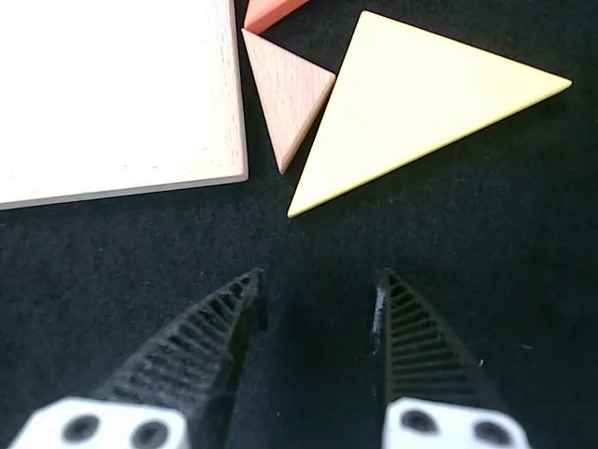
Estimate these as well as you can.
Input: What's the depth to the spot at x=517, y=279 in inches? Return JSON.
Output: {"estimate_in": 5.1}
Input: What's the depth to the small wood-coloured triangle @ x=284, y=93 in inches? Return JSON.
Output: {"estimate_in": 5.4}
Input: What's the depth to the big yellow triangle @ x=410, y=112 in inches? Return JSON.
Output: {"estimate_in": 5.1}
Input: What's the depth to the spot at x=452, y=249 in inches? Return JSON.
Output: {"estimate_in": 5.2}
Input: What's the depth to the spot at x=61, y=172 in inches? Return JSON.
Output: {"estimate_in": 5.4}
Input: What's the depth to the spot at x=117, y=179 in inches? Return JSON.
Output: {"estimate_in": 5.2}
